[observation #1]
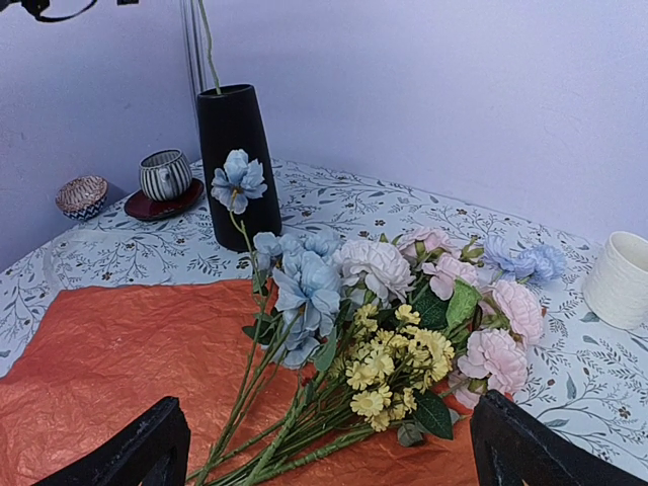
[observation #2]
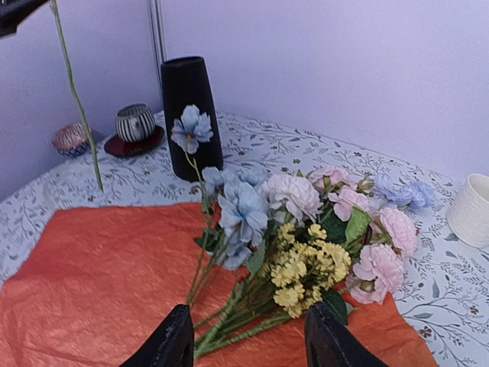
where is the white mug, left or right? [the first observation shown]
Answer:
right
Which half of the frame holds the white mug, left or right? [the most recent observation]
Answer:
right
